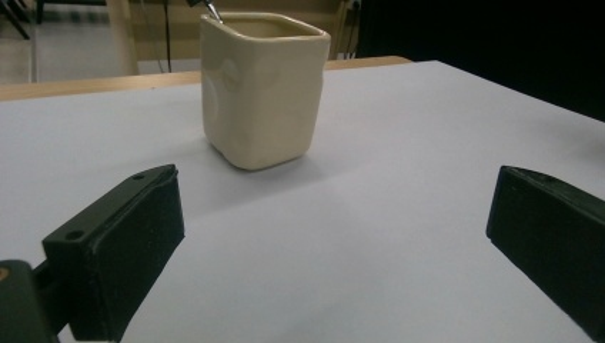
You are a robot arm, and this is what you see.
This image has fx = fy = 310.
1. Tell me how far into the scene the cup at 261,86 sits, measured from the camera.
~211 mm
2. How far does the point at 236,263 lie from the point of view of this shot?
~188 mm
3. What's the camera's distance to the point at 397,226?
~234 mm
